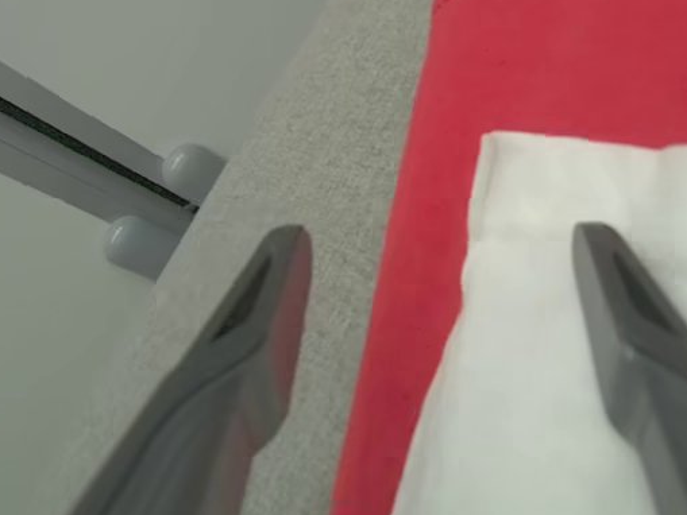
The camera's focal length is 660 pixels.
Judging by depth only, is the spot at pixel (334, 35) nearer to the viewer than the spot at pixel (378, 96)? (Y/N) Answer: N
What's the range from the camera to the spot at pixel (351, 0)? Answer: 8.5 inches
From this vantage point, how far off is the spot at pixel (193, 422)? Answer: 3.0 inches
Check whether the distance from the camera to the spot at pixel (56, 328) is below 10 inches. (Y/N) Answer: N
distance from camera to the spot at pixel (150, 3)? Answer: 17.9 inches
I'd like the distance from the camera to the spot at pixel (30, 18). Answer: 16.4 inches
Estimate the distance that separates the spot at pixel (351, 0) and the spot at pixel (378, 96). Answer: 2.4 inches
